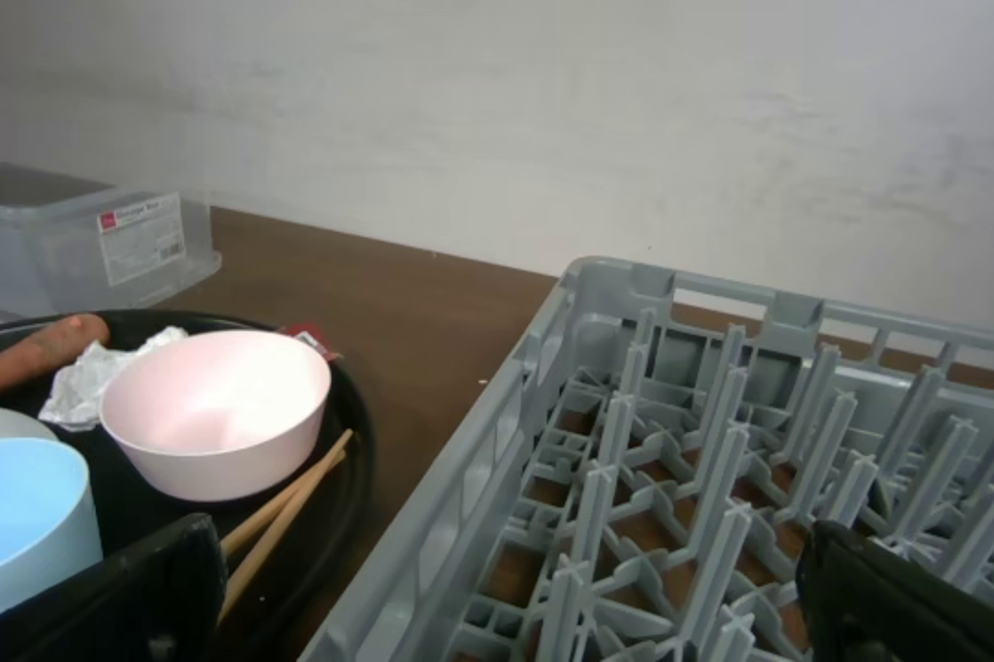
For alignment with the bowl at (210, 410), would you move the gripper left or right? Left.
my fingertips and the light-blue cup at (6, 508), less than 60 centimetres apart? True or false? True.
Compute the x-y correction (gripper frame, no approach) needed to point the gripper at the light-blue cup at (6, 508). 20.2 centimetres to the left, 9.5 centimetres down.
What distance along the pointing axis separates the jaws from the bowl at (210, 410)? 24.9 centimetres.
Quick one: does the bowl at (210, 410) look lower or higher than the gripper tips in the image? Higher.
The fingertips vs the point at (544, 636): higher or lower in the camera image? Higher.
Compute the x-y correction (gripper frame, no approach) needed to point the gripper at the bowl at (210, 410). 18.7 centimetres to the left, 13.3 centimetres down.
